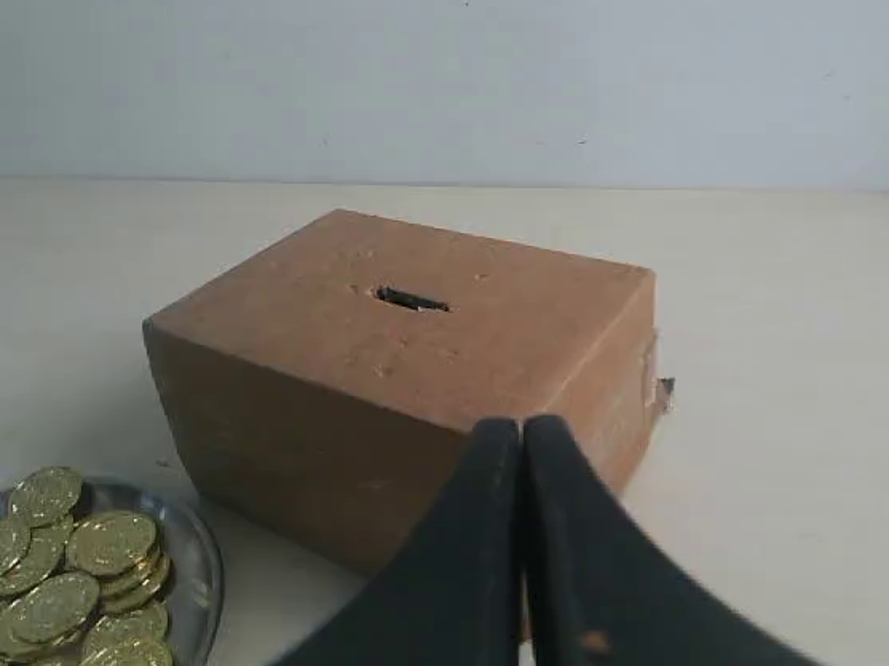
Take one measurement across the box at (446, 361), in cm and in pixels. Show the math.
Physical span ~ 24.1 cm
Endpoints: (177, 451), (654, 292)
Span in pixels = sqrt((654 - 177)**2 + (451 - 292)**2) = 503 px
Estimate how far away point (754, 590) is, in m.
0.329
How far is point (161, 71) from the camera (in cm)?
74.3
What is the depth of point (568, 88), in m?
0.667
